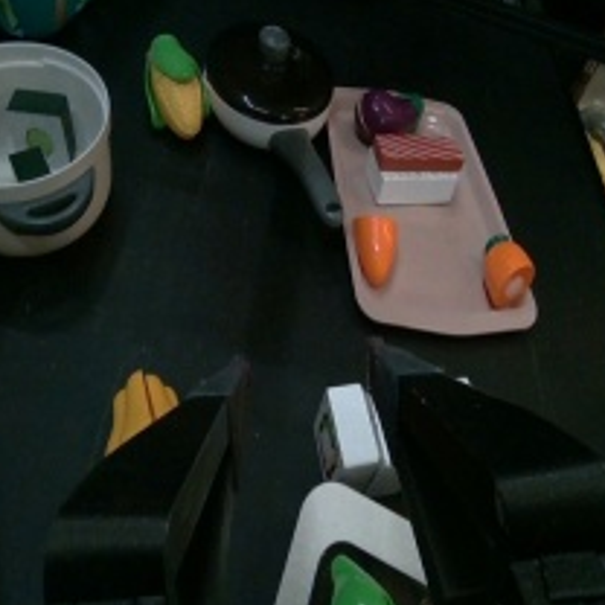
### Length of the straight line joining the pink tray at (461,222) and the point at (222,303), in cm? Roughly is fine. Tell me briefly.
I get 22 cm.

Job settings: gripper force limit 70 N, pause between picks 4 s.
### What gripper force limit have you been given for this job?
70 N

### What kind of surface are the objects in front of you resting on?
They are resting on a dark, nearly black flat surface.

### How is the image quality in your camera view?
Dim and slightly blurry.

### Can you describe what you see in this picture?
Toy food and cookware, including a lidded pan, a pot, a corn cob and a pink tray holding several pieces, are spread out beyond the dark jaws of a gripper.

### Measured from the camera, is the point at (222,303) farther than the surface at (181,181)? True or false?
False

